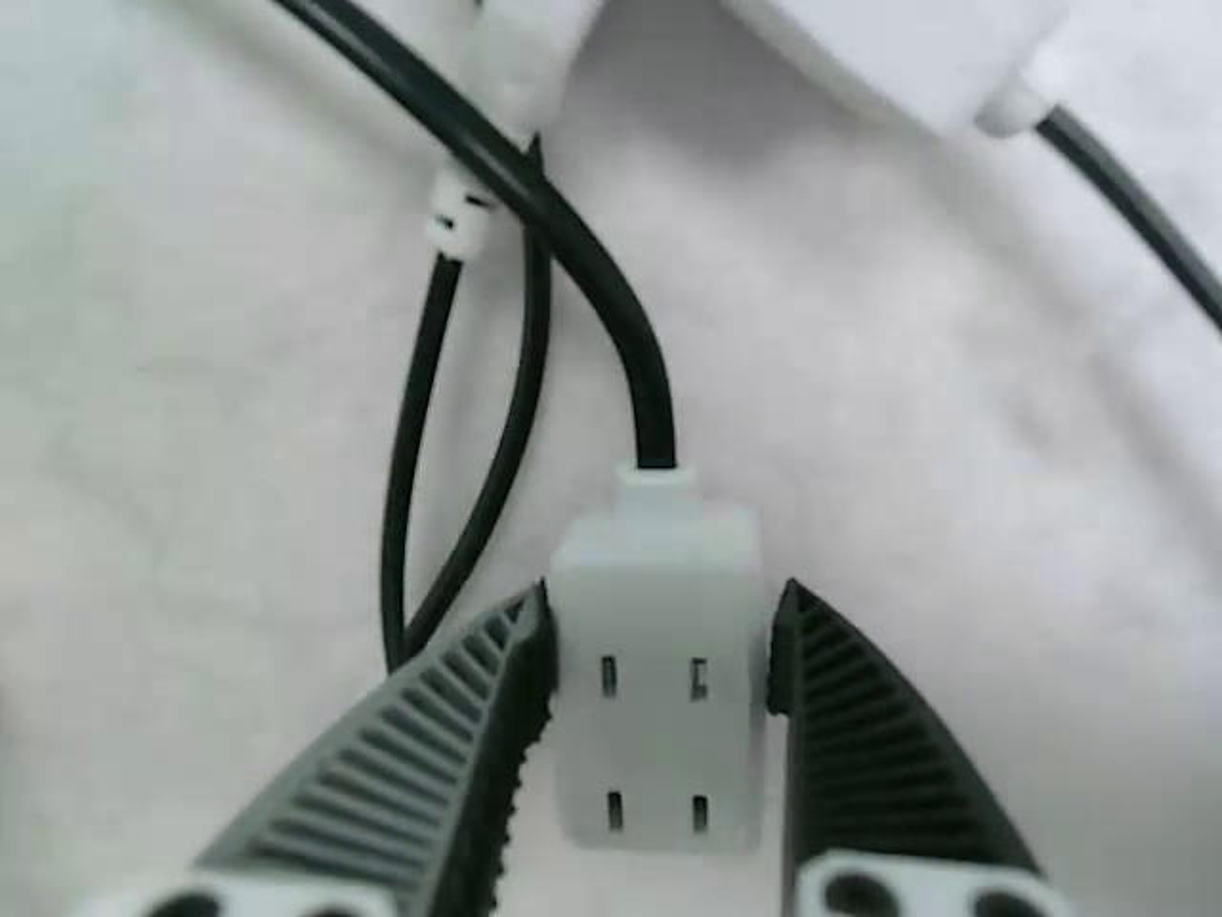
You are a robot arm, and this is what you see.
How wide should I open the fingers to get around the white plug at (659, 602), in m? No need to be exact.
Around 0.03 m.

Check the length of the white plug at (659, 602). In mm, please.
Around 54 mm.

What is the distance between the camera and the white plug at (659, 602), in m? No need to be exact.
Around 0.12 m.

